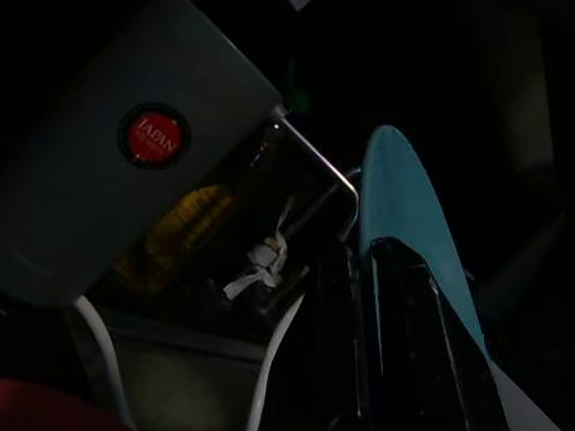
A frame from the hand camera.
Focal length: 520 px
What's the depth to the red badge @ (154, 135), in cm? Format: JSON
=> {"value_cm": 33.8}
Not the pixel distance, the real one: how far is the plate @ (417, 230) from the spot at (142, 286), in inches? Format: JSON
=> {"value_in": 14.7}
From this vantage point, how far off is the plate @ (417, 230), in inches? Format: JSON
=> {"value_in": 8.8}
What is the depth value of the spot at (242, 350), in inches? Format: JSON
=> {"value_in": 26.0}
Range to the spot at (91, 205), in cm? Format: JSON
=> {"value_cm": 35.1}
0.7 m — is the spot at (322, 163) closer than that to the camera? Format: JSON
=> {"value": true}
